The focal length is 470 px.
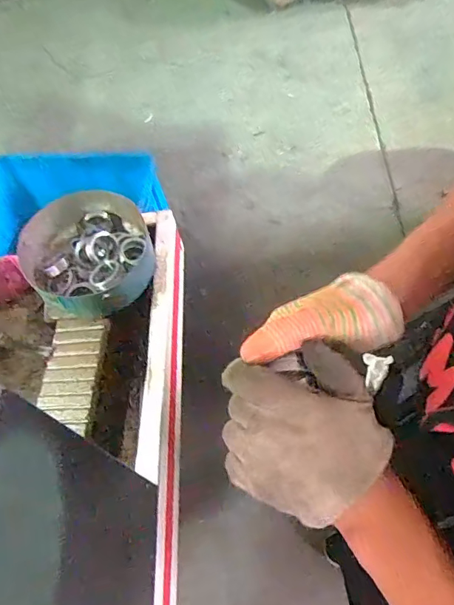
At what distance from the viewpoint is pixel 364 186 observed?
69.36 inches

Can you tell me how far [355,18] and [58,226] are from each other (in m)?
2.02

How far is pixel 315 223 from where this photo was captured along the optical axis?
1.71 meters

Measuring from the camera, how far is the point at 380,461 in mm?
308

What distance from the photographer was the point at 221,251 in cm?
160.8

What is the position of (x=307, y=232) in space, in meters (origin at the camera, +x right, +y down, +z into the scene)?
(0.285, -0.248, 1.678)

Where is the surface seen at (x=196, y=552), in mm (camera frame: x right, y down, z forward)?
(-78, 638, 1207)

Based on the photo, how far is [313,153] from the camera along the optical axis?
1.87 meters

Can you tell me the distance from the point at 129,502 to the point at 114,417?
19.8cm

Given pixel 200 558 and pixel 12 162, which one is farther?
pixel 12 162

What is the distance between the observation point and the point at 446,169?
1.72 meters

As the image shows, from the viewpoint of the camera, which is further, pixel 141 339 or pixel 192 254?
pixel 192 254

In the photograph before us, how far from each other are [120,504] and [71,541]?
65 millimetres

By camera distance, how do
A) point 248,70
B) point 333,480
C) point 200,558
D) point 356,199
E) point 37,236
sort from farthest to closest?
point 248,70 > point 356,199 > point 200,558 > point 37,236 > point 333,480

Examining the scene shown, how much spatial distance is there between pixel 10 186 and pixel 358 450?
150.0 cm

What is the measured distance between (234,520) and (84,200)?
913 millimetres

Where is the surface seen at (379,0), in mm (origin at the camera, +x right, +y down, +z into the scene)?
(704, -1392, 2176)

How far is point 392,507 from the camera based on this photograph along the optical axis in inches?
12.35

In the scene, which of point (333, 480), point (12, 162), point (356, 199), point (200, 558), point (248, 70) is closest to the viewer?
point (333, 480)

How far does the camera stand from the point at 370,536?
0.31 meters

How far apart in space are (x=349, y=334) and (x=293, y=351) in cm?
4.2

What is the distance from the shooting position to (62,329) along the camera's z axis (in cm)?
74.1

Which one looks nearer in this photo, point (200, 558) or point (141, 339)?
point (141, 339)
